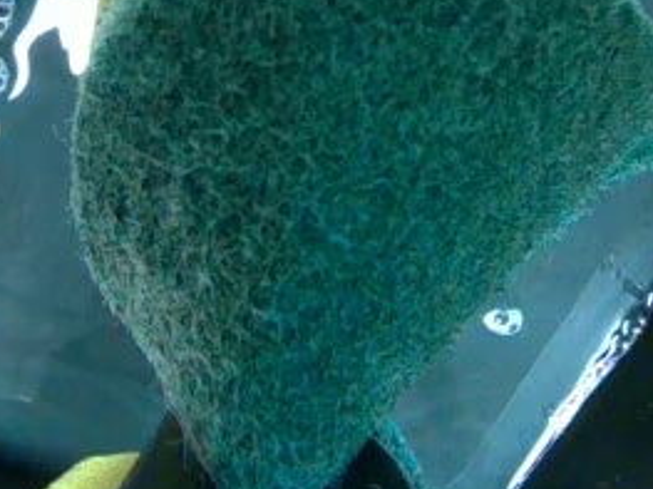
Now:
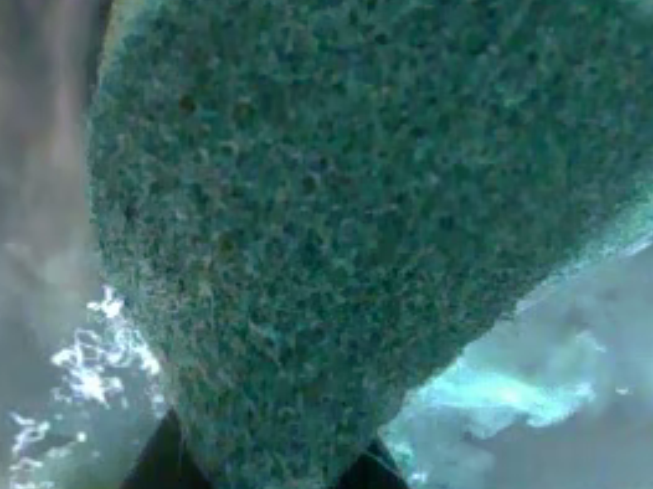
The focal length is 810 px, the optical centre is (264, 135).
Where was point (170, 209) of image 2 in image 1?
moved
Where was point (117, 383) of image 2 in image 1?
hidden
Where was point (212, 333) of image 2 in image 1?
moved
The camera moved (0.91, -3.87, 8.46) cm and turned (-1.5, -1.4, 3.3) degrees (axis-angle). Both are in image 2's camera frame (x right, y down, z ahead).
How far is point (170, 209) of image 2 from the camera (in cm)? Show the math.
Match in image 1: it moved, so can't triangulate
Depth by eye ~ 6.9 cm
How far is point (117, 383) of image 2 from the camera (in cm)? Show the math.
Match in image 1: hidden, so can't triangulate
Depth by eye ~ 10.3 cm
